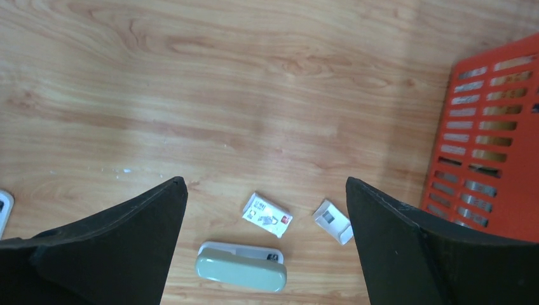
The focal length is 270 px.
Give me the depth of the green stapler at (241, 270).
Answer:
30.1cm
Relative to the hand, does the green stapler at (241, 270) fall on the left or right?
Answer:
left
